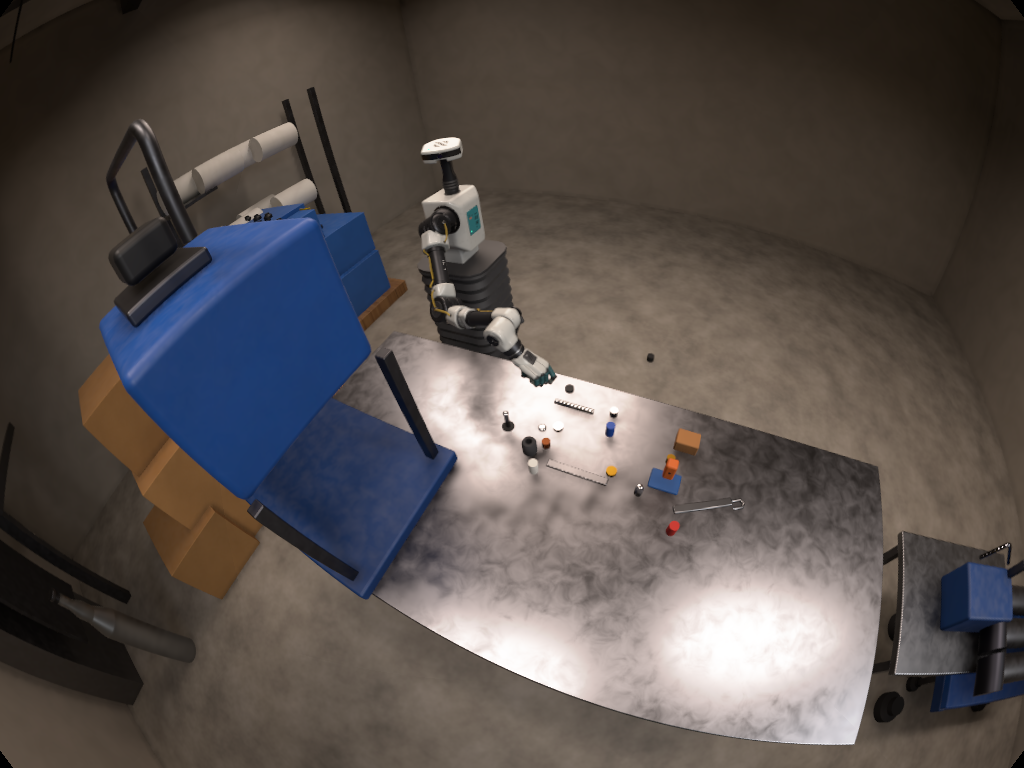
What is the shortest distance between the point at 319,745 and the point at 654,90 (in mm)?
6287

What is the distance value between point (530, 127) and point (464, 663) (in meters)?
5.650

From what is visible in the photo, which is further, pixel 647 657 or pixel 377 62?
pixel 377 62

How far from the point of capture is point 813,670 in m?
0.588

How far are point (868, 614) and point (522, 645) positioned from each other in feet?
3.527

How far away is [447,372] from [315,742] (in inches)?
79.38

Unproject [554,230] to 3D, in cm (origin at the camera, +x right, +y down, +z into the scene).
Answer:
(49.5, -178.6, 415.5)

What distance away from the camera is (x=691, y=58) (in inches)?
110.60

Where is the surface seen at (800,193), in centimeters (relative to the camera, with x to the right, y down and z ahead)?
(352.3, -232.7, 327.7)

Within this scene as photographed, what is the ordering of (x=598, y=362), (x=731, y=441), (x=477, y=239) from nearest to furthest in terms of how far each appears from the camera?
(x=731, y=441) < (x=477, y=239) < (x=598, y=362)

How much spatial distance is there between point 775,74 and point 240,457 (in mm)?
5265

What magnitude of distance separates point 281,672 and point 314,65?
563.1cm

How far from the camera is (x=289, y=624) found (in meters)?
1.555

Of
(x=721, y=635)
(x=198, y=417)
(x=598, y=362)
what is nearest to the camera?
(x=198, y=417)

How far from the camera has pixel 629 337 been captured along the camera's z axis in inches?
109.58

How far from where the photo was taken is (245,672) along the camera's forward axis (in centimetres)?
132.1

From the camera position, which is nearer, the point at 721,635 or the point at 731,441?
the point at 721,635

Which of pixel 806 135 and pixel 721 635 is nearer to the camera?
pixel 721 635

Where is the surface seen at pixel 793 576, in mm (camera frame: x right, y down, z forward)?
(823, 563, 794)

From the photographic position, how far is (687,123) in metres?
3.437

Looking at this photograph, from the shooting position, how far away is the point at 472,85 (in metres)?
4.153

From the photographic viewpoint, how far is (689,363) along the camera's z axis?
2537mm

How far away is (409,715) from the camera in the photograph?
49.12 inches
